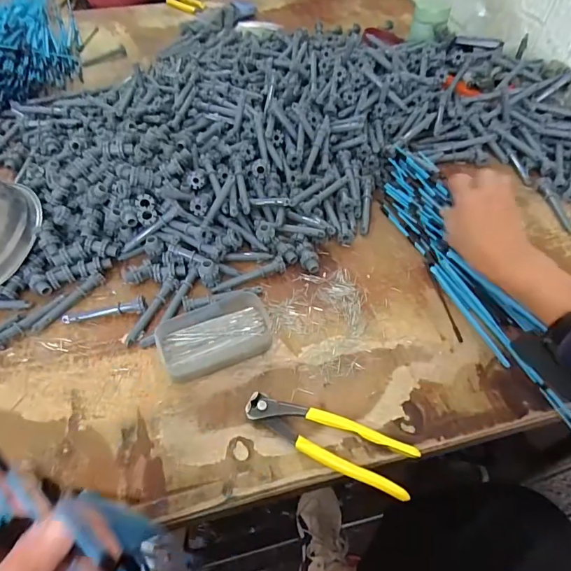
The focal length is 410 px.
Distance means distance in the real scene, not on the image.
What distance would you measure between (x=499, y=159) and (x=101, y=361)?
65.9cm

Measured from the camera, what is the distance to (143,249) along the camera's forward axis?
20.87 inches

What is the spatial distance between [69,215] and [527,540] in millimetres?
652

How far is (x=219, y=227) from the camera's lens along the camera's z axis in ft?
1.81

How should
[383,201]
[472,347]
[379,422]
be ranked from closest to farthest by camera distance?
[379,422] → [472,347] → [383,201]

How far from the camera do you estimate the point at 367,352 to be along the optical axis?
0.46 metres

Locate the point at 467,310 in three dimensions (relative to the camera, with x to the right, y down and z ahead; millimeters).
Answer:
(214, 29, 487)

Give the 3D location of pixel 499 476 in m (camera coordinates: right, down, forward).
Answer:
(0.564, 0.505, 1.088)

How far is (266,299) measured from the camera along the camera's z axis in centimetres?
50.2

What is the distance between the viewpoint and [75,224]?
1.746ft

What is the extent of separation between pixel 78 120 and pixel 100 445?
565 millimetres

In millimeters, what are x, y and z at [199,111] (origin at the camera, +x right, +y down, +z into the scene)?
(-139, -281, 666)

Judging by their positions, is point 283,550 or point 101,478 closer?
point 101,478

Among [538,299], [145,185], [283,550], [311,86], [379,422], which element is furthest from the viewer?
[283,550]

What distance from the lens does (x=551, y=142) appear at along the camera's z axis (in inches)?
26.39

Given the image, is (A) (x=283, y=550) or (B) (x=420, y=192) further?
(A) (x=283, y=550)

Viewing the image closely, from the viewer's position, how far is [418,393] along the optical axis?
42.7 cm

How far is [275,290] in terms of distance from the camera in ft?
1.68

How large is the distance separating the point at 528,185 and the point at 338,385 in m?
0.45

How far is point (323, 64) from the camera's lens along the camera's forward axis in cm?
72.1

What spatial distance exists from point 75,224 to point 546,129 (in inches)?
28.32

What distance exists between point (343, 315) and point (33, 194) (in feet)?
1.51

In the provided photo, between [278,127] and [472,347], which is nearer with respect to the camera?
[472,347]
